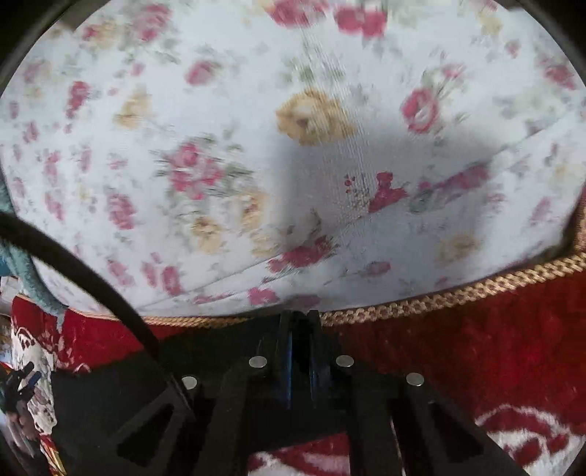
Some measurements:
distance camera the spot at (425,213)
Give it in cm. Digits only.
10.0

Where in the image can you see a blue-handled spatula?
blue-handled spatula not visible

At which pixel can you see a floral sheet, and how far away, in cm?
(256,146), 9.2 cm

